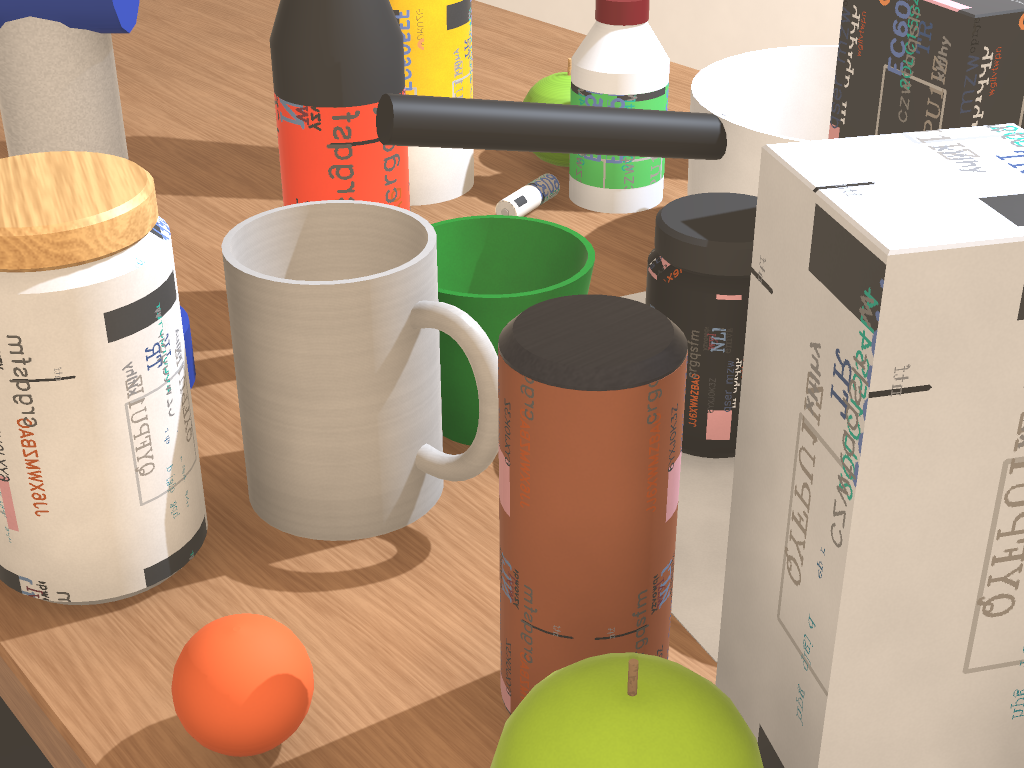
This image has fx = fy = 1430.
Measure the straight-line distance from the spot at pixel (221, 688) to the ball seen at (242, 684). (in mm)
6 millimetres
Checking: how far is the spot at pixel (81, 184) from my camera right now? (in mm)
467 millimetres
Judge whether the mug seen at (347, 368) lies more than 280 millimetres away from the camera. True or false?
true
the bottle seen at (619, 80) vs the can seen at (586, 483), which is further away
the bottle
